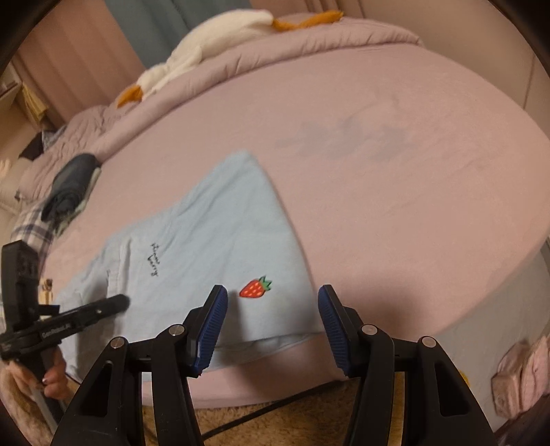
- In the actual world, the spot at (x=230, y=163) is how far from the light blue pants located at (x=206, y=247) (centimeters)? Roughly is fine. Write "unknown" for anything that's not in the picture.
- Roughly 9 cm.
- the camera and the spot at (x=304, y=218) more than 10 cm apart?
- Yes.
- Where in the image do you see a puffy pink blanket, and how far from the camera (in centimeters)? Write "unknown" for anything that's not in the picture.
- (x=241, y=65), 45 cm
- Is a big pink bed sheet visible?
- Yes.
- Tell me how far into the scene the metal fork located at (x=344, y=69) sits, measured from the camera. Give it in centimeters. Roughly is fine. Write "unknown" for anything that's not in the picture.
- unknown
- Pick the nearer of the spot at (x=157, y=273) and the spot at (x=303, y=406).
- The spot at (x=303, y=406).
